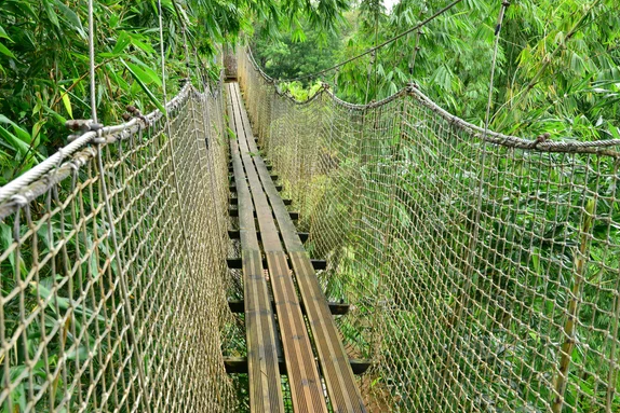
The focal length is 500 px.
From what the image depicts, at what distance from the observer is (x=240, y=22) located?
2.71 metres

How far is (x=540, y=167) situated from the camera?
3.72 feet

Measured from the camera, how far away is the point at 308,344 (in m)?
2.06

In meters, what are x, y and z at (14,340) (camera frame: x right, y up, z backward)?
(-0.26, -0.12, -0.45)

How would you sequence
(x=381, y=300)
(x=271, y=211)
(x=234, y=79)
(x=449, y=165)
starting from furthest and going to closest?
(x=234, y=79), (x=271, y=211), (x=381, y=300), (x=449, y=165)

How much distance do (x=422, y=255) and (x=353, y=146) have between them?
1117 mm

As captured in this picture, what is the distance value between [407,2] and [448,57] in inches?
65.7

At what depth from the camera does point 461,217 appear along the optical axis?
1553 mm

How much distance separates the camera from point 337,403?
1756mm

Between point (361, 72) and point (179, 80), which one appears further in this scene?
point (361, 72)

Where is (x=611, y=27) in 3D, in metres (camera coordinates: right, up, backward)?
(1.65, 0.98, -2.76)

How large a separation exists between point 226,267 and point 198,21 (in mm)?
1292

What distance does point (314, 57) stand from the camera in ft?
50.4

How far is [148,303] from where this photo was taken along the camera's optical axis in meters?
1.26

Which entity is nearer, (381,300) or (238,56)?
(381,300)

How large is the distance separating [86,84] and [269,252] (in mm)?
1904

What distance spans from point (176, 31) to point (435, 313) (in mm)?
1325

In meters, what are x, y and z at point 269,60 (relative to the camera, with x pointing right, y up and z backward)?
(-1.35, 4.84, -16.72)

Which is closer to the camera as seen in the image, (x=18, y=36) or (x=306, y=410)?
(x=18, y=36)

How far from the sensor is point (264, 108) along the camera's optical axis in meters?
7.01

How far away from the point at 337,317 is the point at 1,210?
2712mm

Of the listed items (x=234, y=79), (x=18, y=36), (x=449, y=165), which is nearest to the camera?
(x=18, y=36)

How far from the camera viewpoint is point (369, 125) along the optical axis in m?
2.57
